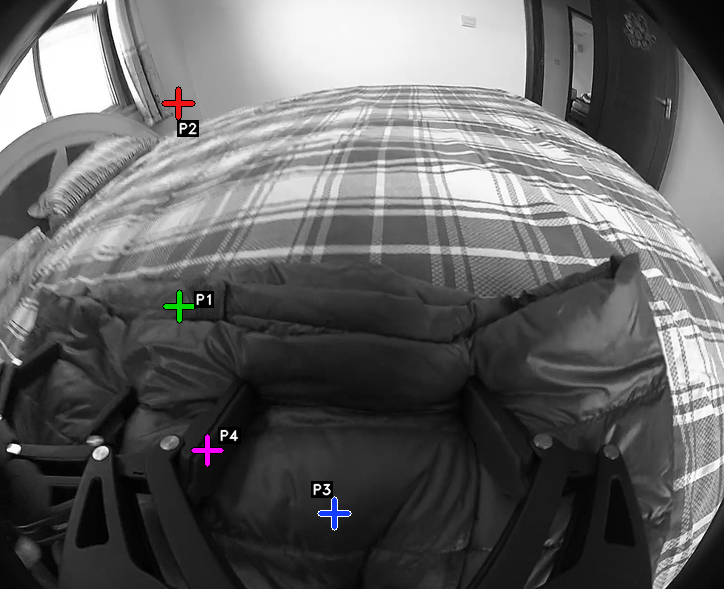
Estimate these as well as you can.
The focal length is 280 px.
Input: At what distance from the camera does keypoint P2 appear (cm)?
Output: 130.2 cm.
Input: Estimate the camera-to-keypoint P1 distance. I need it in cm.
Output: 12.4 cm.
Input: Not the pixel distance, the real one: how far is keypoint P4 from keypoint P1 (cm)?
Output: 8.5 cm.
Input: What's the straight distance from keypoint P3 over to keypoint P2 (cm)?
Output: 237.5 cm.
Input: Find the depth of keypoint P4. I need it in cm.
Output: 6.7 cm.
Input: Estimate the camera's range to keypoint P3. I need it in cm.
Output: 7.6 cm.
